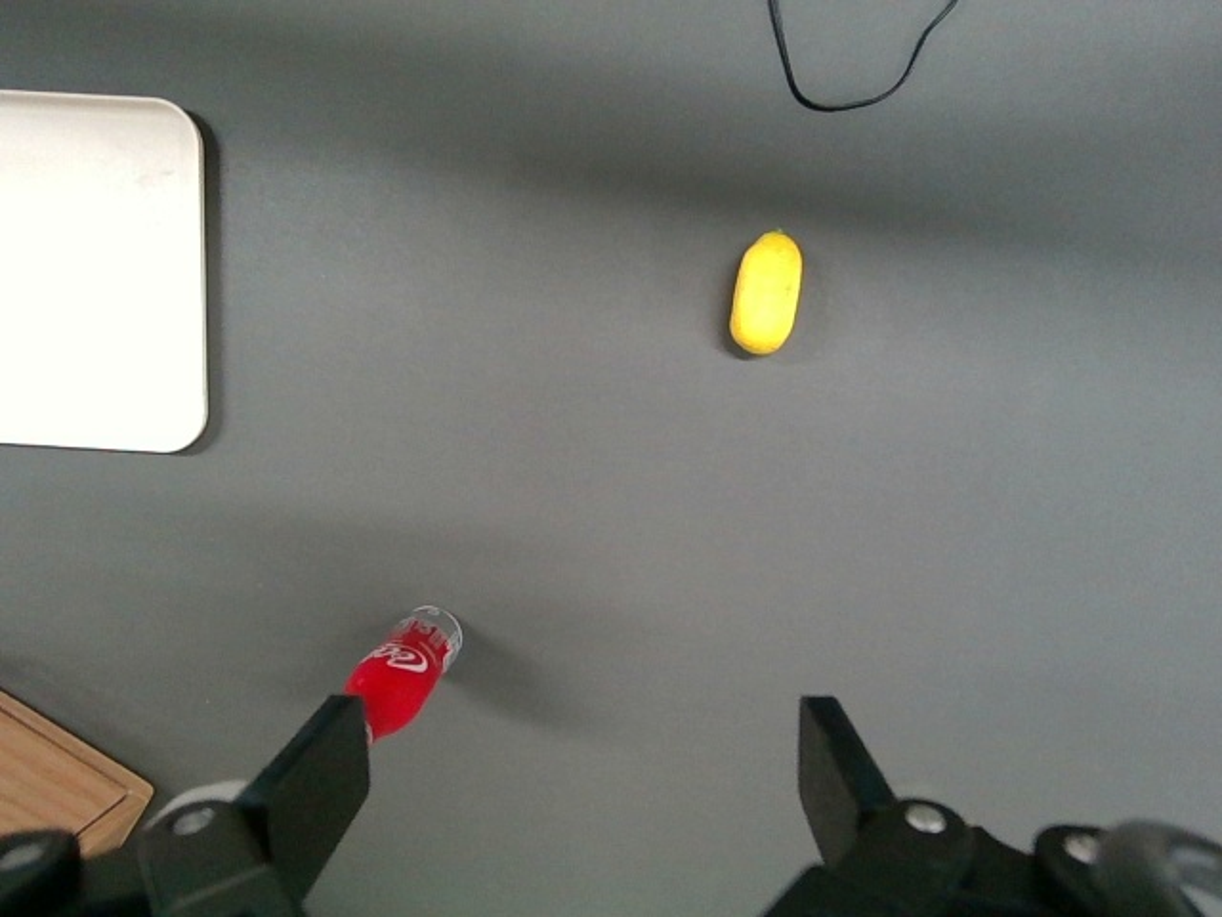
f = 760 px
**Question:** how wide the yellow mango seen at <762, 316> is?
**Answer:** approx. 42 mm

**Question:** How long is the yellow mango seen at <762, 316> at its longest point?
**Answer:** approx. 84 mm

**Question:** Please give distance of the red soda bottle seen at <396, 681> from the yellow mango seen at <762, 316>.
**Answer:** approx. 349 mm

